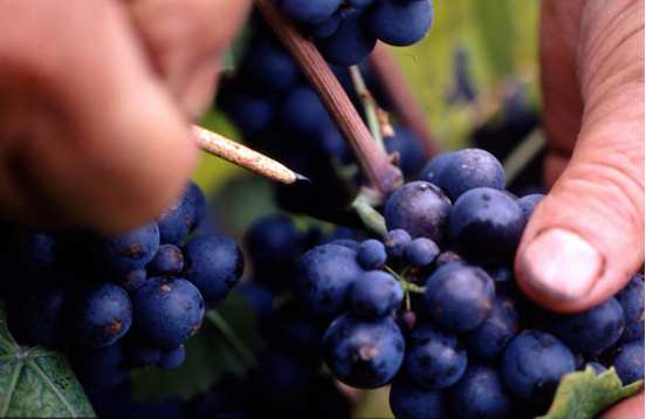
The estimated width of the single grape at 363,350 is 1.4 centimeters.
